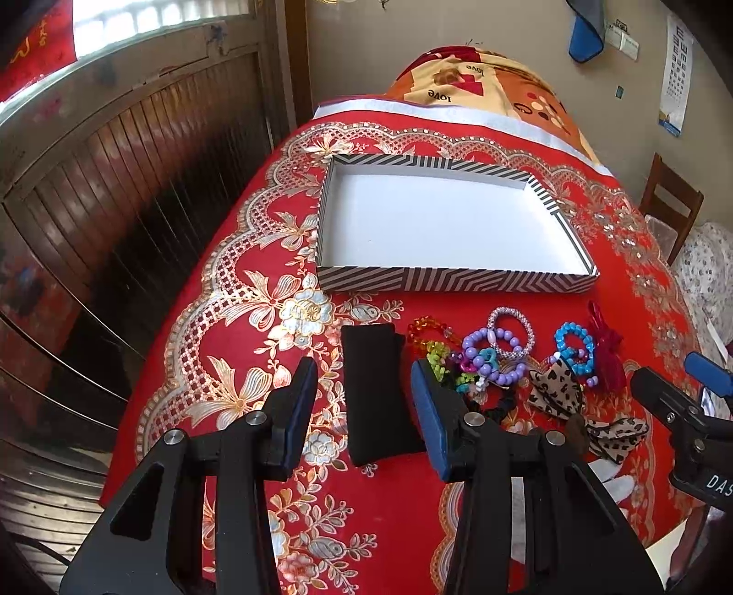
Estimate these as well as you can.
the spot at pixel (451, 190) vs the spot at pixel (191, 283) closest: the spot at pixel (191, 283)
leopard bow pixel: (557, 388)
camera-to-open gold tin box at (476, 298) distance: no open gold tin box visible
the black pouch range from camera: 18.8 centimetres
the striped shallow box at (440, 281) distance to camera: 25.5 centimetres
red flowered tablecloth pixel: (257, 292)
